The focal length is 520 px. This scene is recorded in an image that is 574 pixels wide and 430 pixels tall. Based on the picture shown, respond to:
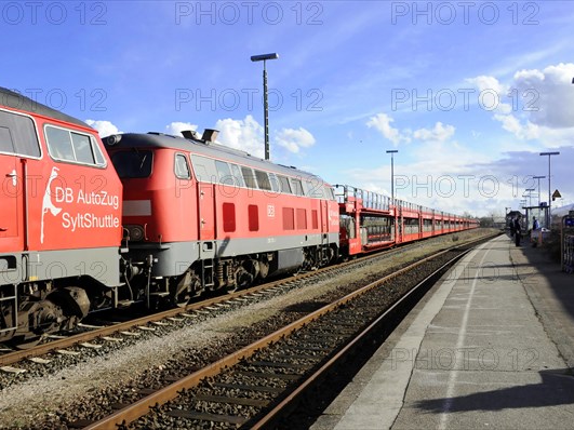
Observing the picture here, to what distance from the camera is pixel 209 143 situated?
13205 mm

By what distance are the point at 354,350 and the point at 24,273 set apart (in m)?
4.79

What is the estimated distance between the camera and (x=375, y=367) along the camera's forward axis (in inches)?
252

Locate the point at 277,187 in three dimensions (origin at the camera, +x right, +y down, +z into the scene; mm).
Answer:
(-301, -849, 16107)

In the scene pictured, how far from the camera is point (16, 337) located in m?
7.60

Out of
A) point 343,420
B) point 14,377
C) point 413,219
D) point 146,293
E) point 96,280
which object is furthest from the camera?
point 413,219

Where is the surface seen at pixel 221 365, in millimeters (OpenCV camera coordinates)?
(-859, 1963, 6795)

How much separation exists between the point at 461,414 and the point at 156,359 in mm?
4321

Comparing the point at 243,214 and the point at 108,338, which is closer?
the point at 108,338

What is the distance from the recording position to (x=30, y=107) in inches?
284

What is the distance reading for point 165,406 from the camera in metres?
5.52

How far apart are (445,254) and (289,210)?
17241 mm

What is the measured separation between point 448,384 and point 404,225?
128ft

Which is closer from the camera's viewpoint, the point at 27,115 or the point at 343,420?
the point at 343,420

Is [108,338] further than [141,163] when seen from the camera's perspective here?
No

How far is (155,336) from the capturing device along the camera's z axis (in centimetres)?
880

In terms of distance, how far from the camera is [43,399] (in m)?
5.74

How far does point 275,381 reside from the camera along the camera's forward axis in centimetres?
651

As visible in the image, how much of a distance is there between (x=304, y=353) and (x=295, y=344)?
22.5 inches

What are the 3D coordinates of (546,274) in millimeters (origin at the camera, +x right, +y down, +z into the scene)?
(8055, 1863, 16327)

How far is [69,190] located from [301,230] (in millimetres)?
11113

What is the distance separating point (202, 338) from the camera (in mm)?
8711

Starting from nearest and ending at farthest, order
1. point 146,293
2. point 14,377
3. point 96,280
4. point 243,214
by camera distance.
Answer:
point 14,377
point 96,280
point 146,293
point 243,214
